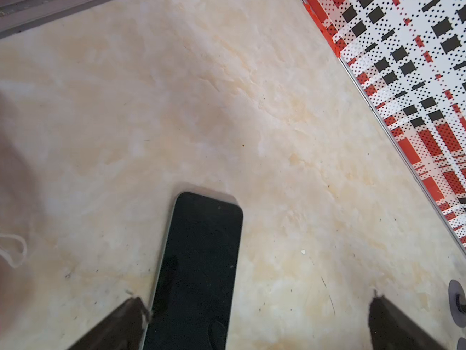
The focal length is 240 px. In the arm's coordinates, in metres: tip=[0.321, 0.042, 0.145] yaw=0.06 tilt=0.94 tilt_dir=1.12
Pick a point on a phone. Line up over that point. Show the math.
Phone: pixel (198, 289)
Spot straight below the gripper: (165, 287)
Gap right in the image ≈ 0.028 m
Gap up in the image ≈ -0.003 m
Image right, in the arm's axes = (cos(yaw), sin(yaw)) = (cos(0.06), sin(0.06)) = (0.998, 0.060)
Image up, in the arm's axes = (-sin(yaw), cos(yaw)) = (-0.060, 0.998)
Move = gap right × image right + gap up × image up = 0.028 × (0.998, 0.060) + (-0.003) × (-0.060, 0.998) = (0.028, -0.001) m
Goal = tip + move = (0.321, 0.042) + (0.028, -0.001) = (0.349, 0.041) m
Length of the move = √(0.028² + (-0.001)²) = 0.028 m
Lined up before moving (within 0.02 m)? 0.028 ≥ 0.02, so no
